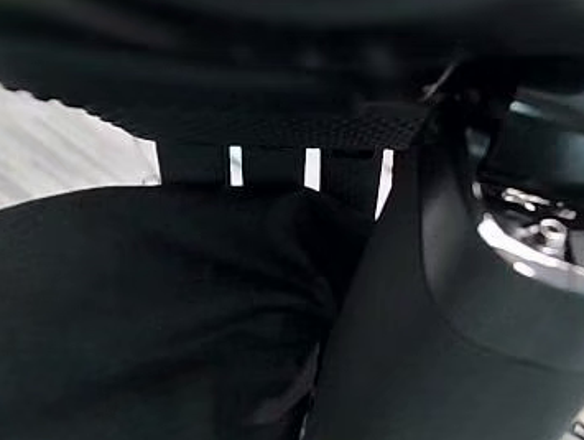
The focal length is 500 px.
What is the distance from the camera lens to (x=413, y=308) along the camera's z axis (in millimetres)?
70

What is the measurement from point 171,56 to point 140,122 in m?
0.032

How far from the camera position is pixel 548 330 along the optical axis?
6.1 centimetres

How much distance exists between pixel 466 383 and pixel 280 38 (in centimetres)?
5.3

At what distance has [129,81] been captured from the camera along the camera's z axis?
0.219 ft

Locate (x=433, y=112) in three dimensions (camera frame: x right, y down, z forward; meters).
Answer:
(0.021, -0.016, 0.073)

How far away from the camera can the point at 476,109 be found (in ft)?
0.222

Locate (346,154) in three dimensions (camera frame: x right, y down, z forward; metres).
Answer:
(0.012, -0.014, 0.110)

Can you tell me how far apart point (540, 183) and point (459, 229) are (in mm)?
16

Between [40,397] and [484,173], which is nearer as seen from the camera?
[484,173]

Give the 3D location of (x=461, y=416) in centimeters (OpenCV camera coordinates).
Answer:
(2.6, 3.0, 7.2)

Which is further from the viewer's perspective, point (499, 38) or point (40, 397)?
point (40, 397)

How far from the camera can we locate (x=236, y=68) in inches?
2.54

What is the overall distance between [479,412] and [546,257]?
0.089 feet

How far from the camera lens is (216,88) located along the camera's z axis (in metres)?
0.069

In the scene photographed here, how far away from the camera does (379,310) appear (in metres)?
0.076

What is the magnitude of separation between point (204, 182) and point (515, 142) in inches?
2.74

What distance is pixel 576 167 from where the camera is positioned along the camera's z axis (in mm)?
65

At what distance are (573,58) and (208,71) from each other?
4.6 centimetres

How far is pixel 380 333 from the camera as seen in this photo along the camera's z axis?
77 millimetres
